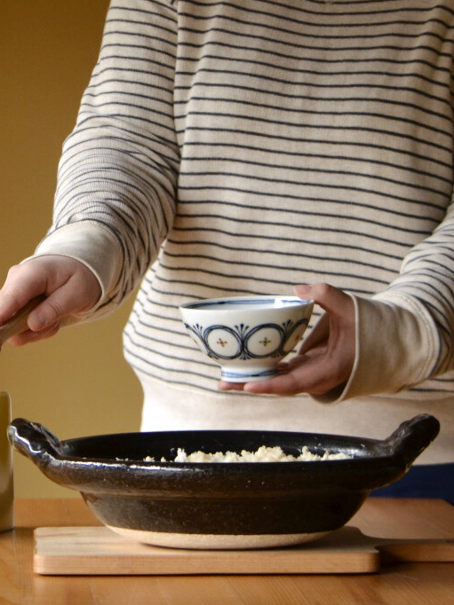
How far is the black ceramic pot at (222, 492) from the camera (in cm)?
147.7
